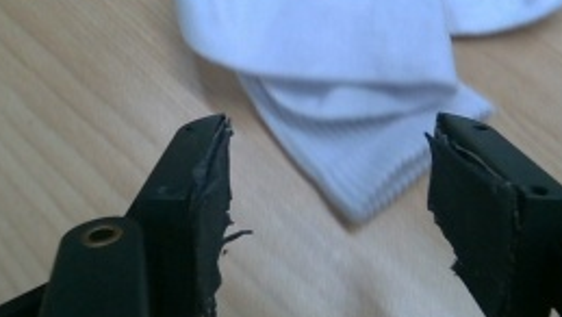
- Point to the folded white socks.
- [341, 3]
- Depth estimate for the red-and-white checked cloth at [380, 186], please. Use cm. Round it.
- There isn't a red-and-white checked cloth in this view.
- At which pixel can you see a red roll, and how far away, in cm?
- This photo doesn't show any red roll.
